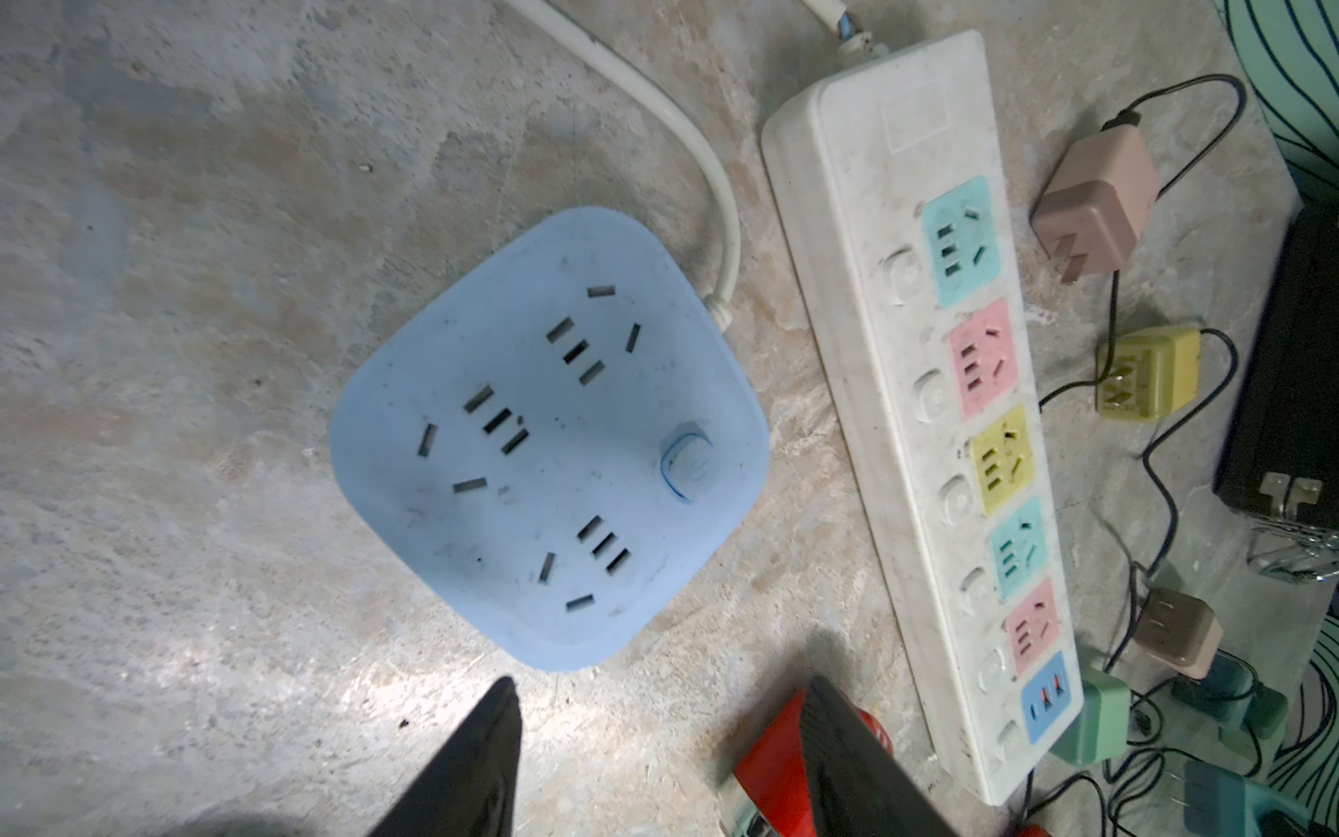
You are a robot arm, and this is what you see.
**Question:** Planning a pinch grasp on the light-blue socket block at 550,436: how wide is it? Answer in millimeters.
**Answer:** 97

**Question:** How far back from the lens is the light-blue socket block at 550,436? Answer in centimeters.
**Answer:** 12

